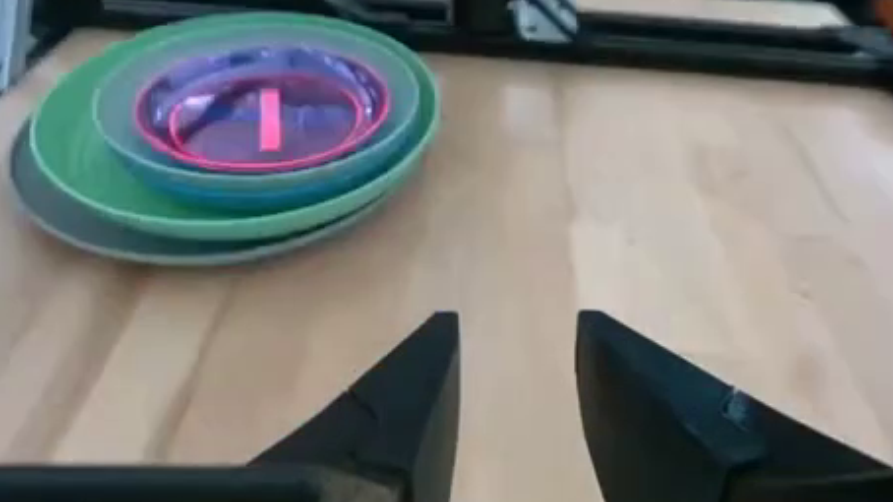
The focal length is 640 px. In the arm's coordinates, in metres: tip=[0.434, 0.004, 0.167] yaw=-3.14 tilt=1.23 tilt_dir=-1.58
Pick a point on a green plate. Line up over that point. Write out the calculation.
Green plate: pixel (77, 160)
Where the gripper would land: below the image
Error right in the image: about -0.228 m
Error up in the image: about 0.240 m
Image right, in the arm's axes = (cos(yaw), sin(yaw)) = (cos(-3.14), sin(-3.14)) = (-1.000, -0.002)
Image up, in the arm's axes = (-sin(yaw), cos(yaw)) = (0.002, -1.000)
Move = error right * image right + error up * image up = -0.228 * (-1.000, -0.002) + 0.240 * (0.002, -1.000) = (0.228, -0.240) m
Goal = tip + move = (0.434, 0.004) + (0.228, -0.240) = (0.662, -0.236) m
Length of the move = sqrt(0.228^2 + (-0.240)^2) = 0.331 m
Lined up already (within 0.02 m)? 0.331 >= 0.02, so no
